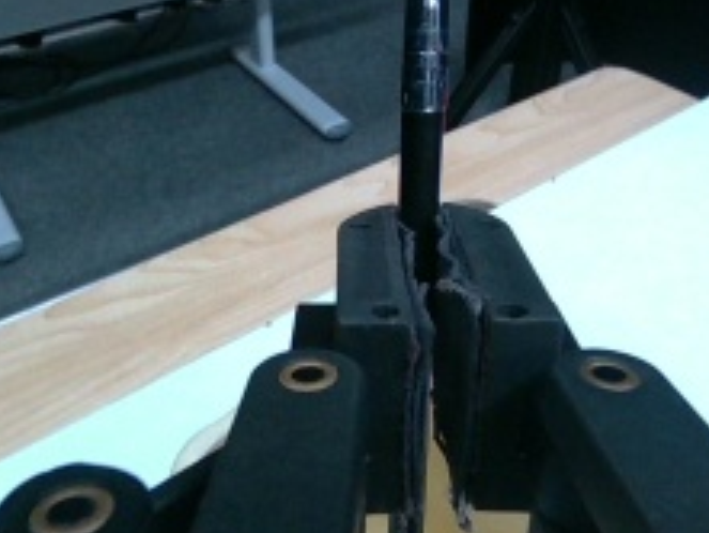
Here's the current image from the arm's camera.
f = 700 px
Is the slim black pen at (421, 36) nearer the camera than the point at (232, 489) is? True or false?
false
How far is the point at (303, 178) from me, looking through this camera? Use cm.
148.4 cm
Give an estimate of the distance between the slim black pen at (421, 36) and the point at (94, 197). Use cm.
144.4 cm
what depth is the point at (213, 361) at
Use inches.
12.4 in
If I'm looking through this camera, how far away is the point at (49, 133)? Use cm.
160.3 cm
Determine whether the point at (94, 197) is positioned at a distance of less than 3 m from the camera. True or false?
true
